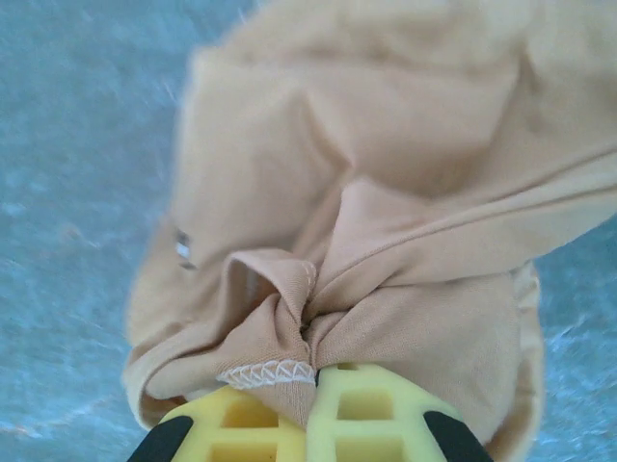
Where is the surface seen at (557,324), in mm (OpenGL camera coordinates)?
(155, -57, -230)

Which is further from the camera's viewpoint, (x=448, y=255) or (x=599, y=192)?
(x=599, y=192)

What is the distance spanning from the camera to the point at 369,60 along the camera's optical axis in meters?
0.257

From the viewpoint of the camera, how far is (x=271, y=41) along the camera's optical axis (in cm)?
27.9

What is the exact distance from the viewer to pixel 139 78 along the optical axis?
31.5 cm

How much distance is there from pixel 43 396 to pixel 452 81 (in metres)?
0.357

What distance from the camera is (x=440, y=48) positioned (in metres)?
0.244

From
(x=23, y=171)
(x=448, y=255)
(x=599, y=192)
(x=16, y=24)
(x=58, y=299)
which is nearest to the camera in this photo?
(x=448, y=255)

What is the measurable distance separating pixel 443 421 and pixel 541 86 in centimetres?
23.3

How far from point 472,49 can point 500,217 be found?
0.457 feet

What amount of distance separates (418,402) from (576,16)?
0.909 ft

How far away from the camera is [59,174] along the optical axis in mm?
311

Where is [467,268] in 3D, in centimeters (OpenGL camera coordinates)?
(6.2, -1.4, -14.4)

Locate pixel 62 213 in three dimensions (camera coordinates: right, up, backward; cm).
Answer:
(-19.5, 1.5, -30.4)

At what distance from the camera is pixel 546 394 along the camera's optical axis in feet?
0.736

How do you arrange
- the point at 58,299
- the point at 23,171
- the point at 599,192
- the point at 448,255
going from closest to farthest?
the point at 448,255 → the point at 599,192 → the point at 58,299 → the point at 23,171

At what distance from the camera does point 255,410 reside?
7.2 cm

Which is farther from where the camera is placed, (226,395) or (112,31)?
(112,31)

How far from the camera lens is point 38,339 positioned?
287 millimetres

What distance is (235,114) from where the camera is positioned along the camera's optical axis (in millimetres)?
242

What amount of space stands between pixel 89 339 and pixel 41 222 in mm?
106

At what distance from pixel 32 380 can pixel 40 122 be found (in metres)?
0.212

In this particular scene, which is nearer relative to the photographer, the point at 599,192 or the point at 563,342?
the point at 599,192
